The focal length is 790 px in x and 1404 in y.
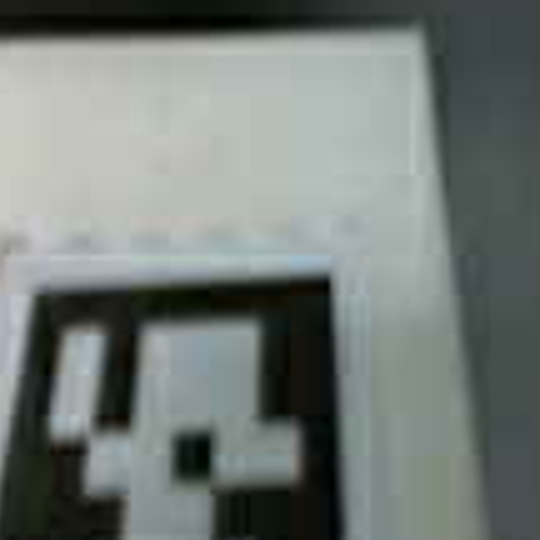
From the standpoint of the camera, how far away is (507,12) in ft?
0.359

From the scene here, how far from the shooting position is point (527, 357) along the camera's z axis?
0.130 meters

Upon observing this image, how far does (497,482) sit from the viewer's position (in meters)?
0.139

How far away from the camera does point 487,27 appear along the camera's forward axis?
11.0 centimetres

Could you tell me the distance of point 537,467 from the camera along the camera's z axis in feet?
0.453

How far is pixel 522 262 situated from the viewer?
12.4cm

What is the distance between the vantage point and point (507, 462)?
13.8 cm
